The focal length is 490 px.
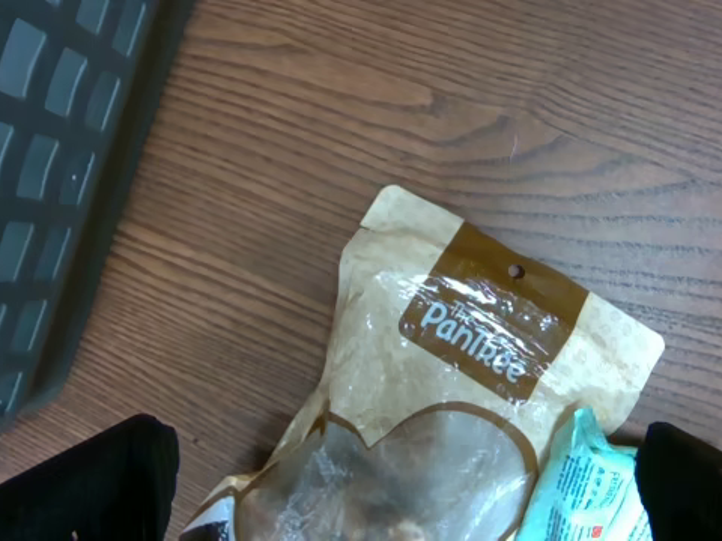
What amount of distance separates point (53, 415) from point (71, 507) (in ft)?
0.864

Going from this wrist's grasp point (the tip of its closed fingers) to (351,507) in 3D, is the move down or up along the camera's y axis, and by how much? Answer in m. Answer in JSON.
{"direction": "down", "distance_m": 0.070}

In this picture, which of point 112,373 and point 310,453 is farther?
point 112,373

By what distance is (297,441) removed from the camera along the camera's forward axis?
0.756 ft

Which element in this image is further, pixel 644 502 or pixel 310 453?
pixel 310 453

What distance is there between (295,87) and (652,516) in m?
0.246

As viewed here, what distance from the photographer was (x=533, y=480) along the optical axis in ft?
0.713

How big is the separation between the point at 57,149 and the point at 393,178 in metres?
0.148

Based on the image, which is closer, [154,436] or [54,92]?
[154,436]

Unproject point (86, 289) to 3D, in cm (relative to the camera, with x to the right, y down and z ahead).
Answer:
(-14.7, 1.0, 27.4)

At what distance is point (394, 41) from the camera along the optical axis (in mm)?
254

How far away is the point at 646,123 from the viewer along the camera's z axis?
0.735ft

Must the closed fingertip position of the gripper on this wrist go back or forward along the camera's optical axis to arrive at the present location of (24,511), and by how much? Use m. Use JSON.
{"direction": "back", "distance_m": 0.030}

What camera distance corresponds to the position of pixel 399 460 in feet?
0.715

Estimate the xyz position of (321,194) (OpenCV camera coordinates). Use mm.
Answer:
(-20, -40, 260)

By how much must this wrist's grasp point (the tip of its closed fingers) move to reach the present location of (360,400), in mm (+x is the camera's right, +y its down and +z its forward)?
(-7, 23, 121)

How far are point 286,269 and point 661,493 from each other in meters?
0.207

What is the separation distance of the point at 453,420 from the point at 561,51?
187 mm

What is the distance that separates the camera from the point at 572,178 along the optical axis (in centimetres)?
23.1

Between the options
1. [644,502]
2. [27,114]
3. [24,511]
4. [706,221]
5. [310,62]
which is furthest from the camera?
[310,62]

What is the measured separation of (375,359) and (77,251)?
15.8 cm

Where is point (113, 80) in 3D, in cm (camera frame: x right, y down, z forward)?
(-11.2, -8.7, 23.1)

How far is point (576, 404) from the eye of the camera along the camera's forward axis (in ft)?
0.707

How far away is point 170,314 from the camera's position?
278mm

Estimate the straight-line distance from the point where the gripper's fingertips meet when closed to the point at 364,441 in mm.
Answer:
126

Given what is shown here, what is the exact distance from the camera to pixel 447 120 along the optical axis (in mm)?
246

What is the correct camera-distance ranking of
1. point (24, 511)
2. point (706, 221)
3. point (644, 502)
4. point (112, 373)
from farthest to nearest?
point (112, 373), point (706, 221), point (644, 502), point (24, 511)
